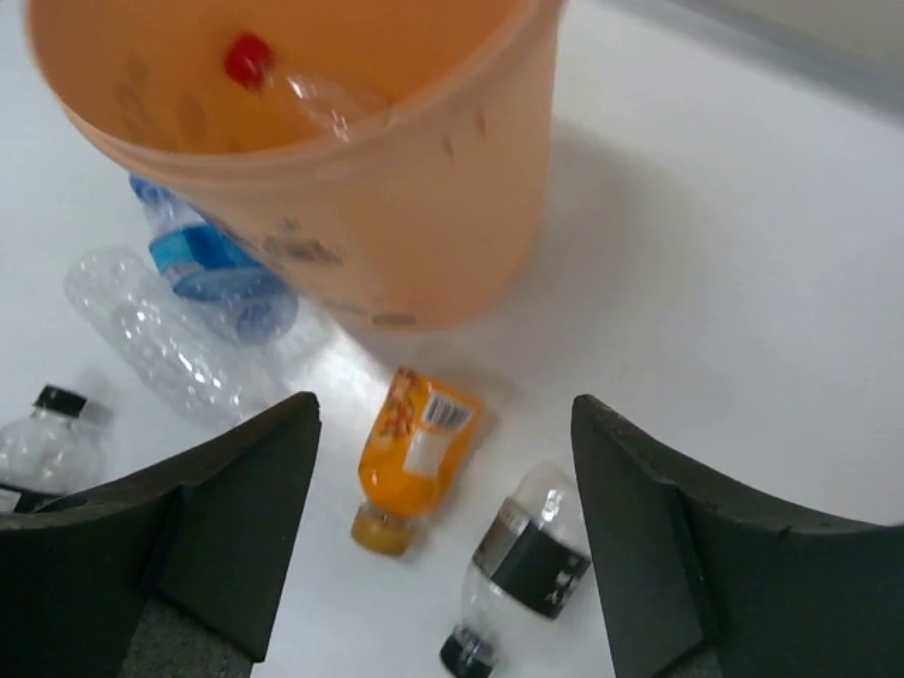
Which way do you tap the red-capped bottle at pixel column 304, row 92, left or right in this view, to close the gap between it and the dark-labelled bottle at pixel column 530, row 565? right
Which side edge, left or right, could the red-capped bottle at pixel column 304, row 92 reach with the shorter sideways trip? left
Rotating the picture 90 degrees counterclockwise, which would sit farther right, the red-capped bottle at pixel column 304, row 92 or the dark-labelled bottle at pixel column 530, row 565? the dark-labelled bottle
